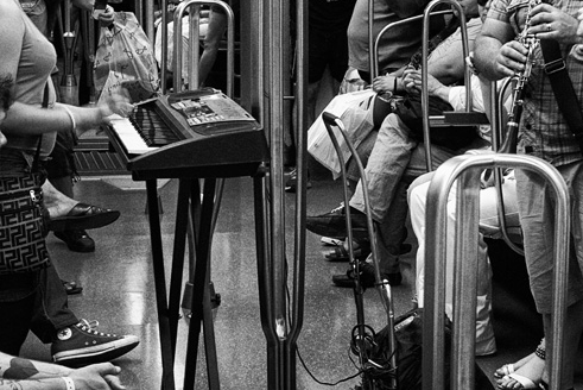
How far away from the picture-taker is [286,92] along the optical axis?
3.94m

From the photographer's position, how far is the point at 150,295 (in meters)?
6.16

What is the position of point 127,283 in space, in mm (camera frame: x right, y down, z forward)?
(-759, 410, 6416)

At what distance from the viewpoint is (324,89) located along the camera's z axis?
228 inches

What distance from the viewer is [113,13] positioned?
22.4ft

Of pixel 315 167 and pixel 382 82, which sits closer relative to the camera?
pixel 382 82

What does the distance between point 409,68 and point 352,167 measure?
2.33 ft

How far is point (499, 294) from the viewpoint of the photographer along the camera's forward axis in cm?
546

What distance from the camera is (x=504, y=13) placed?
4.44 metres

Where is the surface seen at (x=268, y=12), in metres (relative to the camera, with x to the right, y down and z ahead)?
(-0.06, -0.49, 3.68)

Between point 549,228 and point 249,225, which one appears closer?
point 549,228

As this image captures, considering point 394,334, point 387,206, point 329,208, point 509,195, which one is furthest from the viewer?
point 329,208

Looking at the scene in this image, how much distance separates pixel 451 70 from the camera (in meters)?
5.85

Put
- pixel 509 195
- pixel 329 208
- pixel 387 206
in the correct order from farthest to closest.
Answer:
1. pixel 329 208
2. pixel 387 206
3. pixel 509 195

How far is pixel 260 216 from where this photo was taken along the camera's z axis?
3770 millimetres

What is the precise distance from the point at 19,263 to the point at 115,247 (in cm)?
289

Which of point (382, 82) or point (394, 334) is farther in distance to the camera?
point (382, 82)

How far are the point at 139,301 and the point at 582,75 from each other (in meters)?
2.64

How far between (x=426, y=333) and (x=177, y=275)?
1.46 meters

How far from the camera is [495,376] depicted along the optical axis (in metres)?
4.88

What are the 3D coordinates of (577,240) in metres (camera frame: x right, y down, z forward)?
(0.89, 0.14, 4.21)

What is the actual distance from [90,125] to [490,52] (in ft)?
4.17

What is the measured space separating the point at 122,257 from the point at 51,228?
379 millimetres
